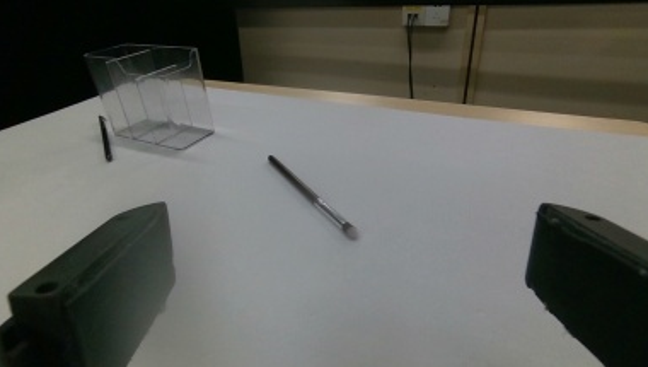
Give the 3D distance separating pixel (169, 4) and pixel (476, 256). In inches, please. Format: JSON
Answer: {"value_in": 47.7}
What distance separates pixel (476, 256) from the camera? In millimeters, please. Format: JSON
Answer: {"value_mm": 245}
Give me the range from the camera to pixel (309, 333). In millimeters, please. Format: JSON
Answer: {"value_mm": 203}
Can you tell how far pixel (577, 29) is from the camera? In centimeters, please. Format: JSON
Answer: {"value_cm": 125.9}
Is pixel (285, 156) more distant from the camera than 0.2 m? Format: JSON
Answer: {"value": true}
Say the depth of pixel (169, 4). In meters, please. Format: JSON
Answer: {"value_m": 1.129}
